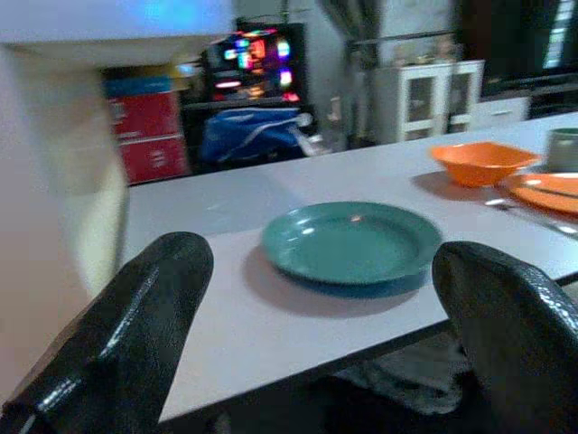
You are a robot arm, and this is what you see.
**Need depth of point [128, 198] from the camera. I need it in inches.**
31.0

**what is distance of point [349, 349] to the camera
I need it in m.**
0.325

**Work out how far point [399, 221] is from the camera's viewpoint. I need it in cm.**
49.7

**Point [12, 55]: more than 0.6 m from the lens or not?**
no

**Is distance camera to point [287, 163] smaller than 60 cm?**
no

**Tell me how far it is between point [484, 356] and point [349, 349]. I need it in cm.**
26.1

